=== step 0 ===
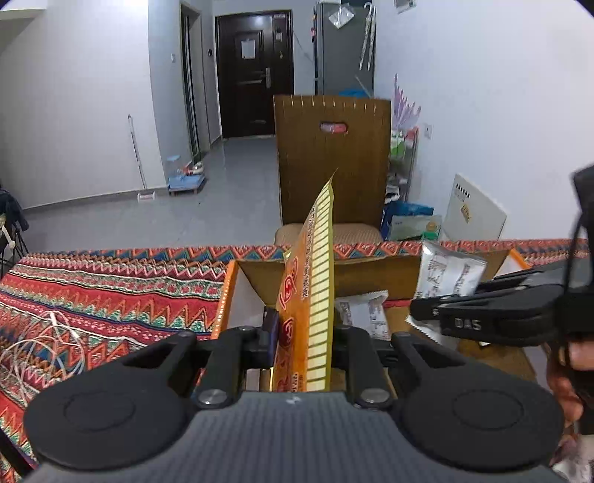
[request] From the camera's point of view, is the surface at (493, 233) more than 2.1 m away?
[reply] No.
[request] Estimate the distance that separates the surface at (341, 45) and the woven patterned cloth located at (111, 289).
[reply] My estimate is 2.73 m.
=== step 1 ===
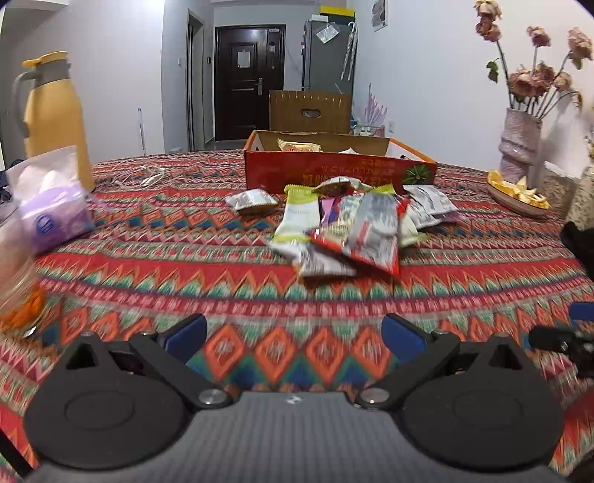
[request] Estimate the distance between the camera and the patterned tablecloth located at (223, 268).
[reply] 0.27 m or so.
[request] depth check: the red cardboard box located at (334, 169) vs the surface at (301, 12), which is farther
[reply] It would be the surface at (301, 12).
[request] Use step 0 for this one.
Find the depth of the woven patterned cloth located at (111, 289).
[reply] The woven patterned cloth located at (111, 289) sits about 0.32 m away.
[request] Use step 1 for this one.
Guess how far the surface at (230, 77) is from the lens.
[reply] Close to 3.98 m.
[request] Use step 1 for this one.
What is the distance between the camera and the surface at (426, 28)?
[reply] I'd say 1.11 m.
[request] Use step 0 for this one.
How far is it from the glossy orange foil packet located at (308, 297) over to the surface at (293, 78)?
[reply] 4.46 m or so.
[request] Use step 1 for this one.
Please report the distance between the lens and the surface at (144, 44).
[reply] Its depth is about 1.87 m.
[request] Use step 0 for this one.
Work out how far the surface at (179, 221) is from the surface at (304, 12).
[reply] About 3.63 m.
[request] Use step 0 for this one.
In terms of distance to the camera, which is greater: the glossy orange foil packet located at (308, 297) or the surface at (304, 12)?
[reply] The surface at (304, 12) is deeper.
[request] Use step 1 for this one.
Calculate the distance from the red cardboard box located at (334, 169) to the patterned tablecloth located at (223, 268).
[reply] approx 0.25 m
